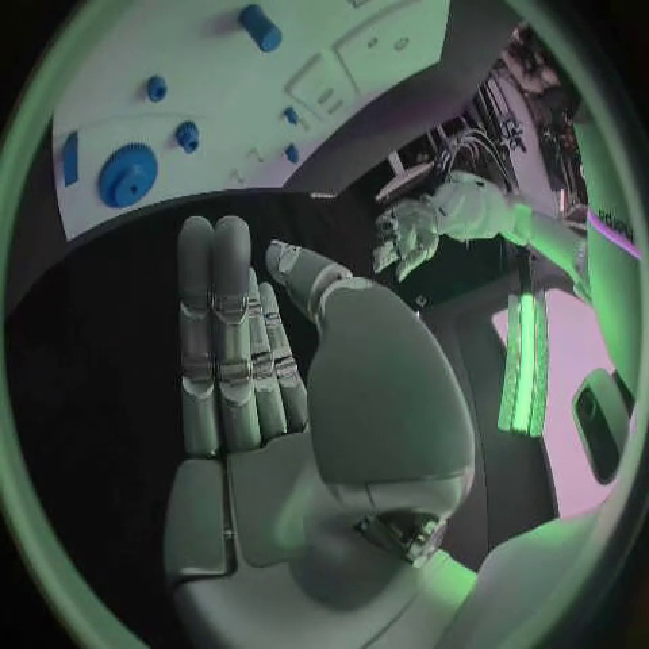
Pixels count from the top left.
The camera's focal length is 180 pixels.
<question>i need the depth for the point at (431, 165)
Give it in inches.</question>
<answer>Approx. 45 in</answer>
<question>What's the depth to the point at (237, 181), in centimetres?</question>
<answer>Approx. 25 cm</answer>
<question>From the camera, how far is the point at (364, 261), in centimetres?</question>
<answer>Approx. 165 cm</answer>
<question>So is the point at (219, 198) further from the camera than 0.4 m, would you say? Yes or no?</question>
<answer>No</answer>
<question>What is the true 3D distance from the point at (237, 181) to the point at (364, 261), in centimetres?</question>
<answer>Approx. 153 cm</answer>
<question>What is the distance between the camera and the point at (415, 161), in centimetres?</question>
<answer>Approx. 122 cm</answer>
